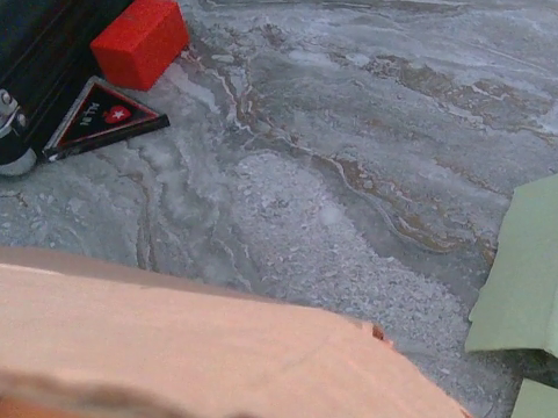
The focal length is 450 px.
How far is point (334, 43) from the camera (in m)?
0.320
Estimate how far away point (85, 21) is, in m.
0.277
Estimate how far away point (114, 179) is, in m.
0.252
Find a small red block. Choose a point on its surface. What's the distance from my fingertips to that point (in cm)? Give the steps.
Where the fingertips would meet: pixel (345, 416), depth ≈ 9.3 cm
Small red block: pixel (142, 43), depth ≈ 27.9 cm
Forward = object depth − fingertip depth = 27.9 − 9.3 = 18.6 cm
Right of the fingertips ≈ -12.4 cm
Down from the fingertips ≈ -16.0 cm
Distance = √(forward² + right² + down²) = √(18.6² + (-12.4)² + (-16.0)²) = 27.5 cm
